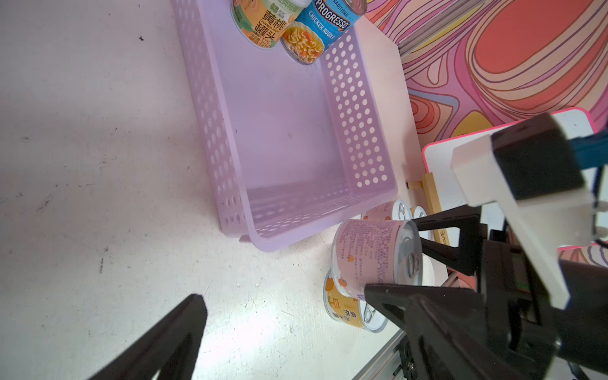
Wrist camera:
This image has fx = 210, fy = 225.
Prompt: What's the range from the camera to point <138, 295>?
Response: 17 cm, roughly.

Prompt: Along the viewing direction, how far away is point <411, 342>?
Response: Roughly 9 cm from the viewpoint.

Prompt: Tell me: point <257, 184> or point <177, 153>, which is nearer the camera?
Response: The nearer one is point <177, 153>.

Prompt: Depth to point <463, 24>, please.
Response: Roughly 64 cm.

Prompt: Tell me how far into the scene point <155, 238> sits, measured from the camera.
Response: Around 19 cm.

